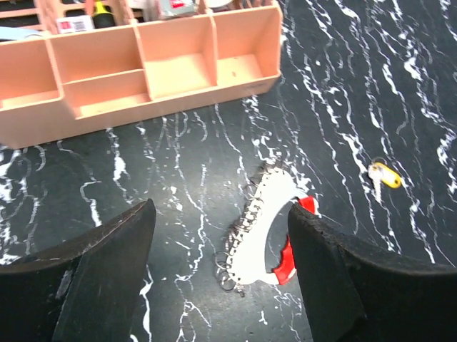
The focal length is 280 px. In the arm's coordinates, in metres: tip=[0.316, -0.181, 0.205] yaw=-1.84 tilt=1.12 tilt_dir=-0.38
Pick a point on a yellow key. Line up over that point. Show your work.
Yellow key: at (390, 178)
Spot straight below the gripper: (186, 225)
Offset right in the image ≈ 0.291 m
Offset up in the image ≈ 0.071 m
Image right, in the arm's axes = (cos(yaw), sin(yaw)) = (cos(-1.84), sin(-1.84)) = (-0.266, -0.964)
Image up, in the arm's axes = (-sin(yaw), cos(yaw)) = (0.964, -0.266)
Move = offset right × image right + offset up × image up = 0.291 × (-0.266, -0.964) + 0.071 × (0.964, -0.266) = (-0.009, -0.299) m
New position = tip + move = (0.316, -0.181) + (-0.009, -0.299) = (0.307, -0.480) m
Distance to move = √((-0.009)² + (-0.299)²) = 0.299 m
Lined up already (within 0.02 m)? 0.299 ≥ 0.02, so no
